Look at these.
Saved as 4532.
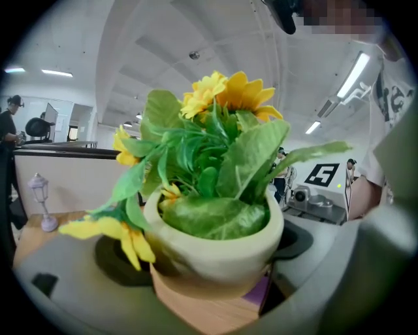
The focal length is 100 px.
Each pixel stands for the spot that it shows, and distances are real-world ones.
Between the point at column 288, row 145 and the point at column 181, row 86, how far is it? 5.55 m.
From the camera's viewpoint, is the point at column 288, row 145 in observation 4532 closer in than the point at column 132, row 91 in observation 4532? No.
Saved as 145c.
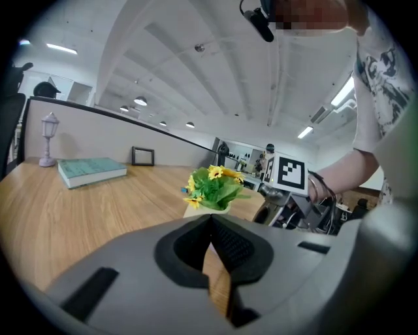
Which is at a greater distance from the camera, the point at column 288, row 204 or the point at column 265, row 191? The point at column 265, row 191.
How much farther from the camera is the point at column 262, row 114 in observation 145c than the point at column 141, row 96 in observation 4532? 0.80 m.
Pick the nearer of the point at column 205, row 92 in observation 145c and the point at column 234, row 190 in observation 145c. The point at column 234, row 190 in observation 145c.
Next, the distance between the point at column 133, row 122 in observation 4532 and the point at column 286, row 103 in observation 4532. 7.54 m.
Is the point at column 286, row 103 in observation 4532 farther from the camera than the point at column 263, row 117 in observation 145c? No.
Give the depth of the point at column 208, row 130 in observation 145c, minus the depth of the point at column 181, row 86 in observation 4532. 2.98 m.
